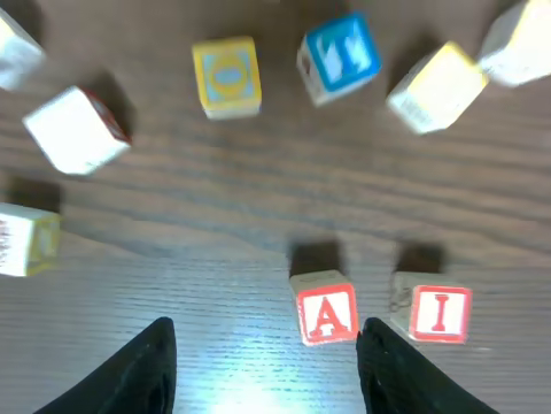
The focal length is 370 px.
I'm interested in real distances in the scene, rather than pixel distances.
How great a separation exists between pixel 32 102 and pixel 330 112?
165 millimetres

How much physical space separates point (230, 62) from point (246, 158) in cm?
5.4

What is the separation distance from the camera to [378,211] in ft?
0.727

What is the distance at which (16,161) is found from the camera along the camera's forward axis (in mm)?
200

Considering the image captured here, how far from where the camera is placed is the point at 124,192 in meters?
0.207

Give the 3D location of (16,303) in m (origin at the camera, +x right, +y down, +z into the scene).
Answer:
(-0.147, 0.054, 0.206)

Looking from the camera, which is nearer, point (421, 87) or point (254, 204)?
point (421, 87)

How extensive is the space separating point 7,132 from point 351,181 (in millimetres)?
194

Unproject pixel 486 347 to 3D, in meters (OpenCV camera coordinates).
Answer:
(0.132, 0.088, 0.236)

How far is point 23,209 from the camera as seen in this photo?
0.629 feet

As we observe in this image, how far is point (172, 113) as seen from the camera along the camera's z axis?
0.206 metres

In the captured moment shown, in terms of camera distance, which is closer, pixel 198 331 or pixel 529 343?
pixel 198 331

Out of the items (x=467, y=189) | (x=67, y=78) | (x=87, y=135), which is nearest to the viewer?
(x=87, y=135)

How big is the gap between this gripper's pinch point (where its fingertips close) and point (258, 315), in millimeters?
128

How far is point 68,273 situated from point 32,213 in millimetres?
40

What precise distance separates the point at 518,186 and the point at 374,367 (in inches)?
7.82

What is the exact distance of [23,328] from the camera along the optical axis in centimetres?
20.7

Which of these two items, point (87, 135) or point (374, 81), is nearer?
point (87, 135)

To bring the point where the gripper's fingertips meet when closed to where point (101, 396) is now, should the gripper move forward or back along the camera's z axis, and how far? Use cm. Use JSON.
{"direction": "back", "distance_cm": 3.7}

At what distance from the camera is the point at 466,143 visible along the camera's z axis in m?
0.224

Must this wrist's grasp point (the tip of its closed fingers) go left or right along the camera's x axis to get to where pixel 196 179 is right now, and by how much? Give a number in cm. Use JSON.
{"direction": "left", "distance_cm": 4.1}

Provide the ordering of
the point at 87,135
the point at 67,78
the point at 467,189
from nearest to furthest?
the point at 87,135
the point at 67,78
the point at 467,189

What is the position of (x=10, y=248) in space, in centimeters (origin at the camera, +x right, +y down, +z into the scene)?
(-12.8, 2.0, 17.4)

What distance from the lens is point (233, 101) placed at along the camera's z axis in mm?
179

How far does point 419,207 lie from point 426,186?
0.013 metres

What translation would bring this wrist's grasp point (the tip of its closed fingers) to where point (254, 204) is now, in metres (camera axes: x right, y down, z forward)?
(-0.009, -0.035, 0.119)

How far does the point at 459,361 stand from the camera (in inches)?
9.23
